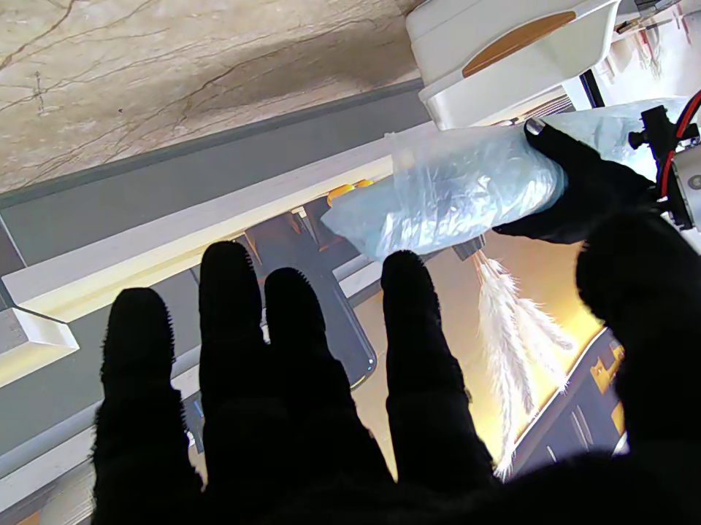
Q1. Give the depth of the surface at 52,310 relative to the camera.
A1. 0.397 metres

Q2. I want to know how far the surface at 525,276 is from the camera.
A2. 0.810 metres

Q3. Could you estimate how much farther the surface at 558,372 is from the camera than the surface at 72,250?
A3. 0.380 metres

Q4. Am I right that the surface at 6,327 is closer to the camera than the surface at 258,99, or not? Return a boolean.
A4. True

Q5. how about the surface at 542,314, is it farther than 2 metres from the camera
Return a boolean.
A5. False

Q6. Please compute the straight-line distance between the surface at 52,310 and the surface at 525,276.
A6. 0.775 metres

